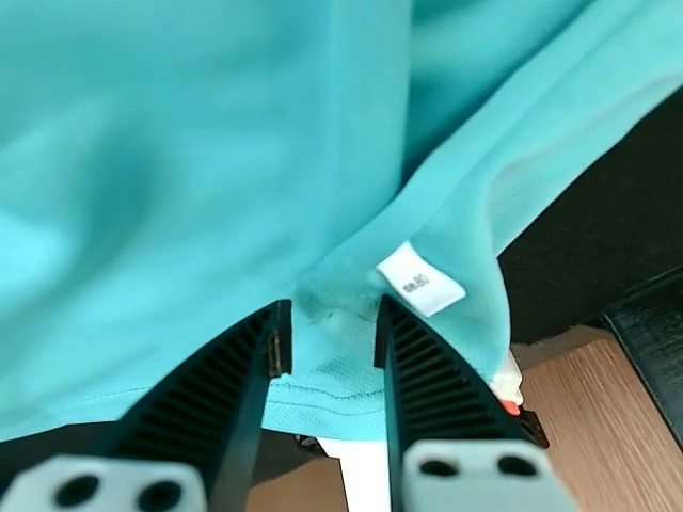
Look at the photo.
Guess how far the surface at (628,143) is from the lens.
1: 0.068 m
2: 0.034 m
3: 0.138 m
3
Depth to the surface at (664,128), please.
1: 0.135 m
2: 0.221 m
3: 0.362 m
4: 0.082 m
1
What depth would a depth sensor at the camera report for the surface at (479,392)?
1: 0.094 m
2: 0.161 m
1
Give the depth of the surface at (188,448) relative to the camera.
1: 0.041 m
2: 0.084 m
3: 0.121 m
4: 0.059 m
2
